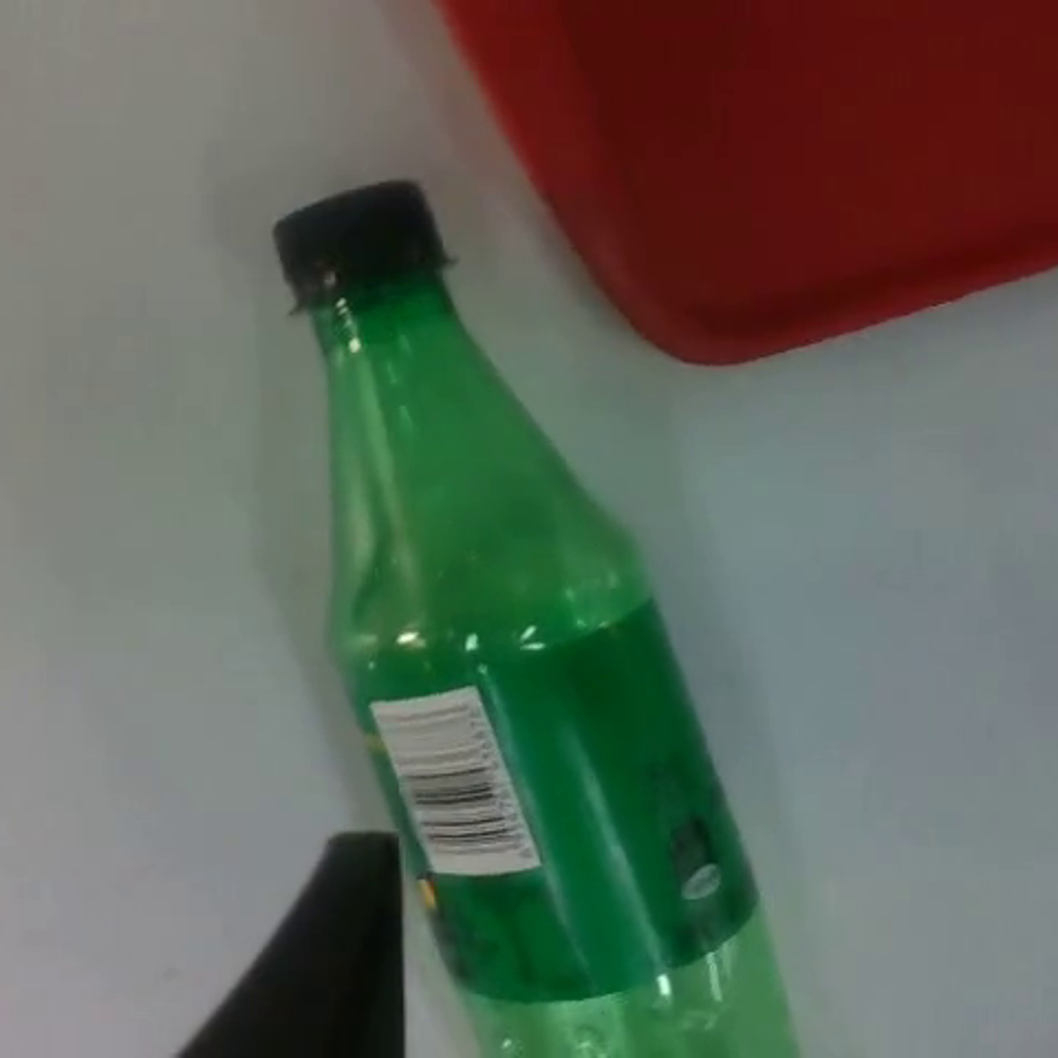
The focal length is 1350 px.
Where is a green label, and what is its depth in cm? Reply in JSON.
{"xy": [578, 860], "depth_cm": 22.9}
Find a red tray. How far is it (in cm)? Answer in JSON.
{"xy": [774, 175], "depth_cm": 28.8}
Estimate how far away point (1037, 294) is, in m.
0.307
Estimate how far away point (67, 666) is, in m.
0.270
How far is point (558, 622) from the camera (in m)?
0.231
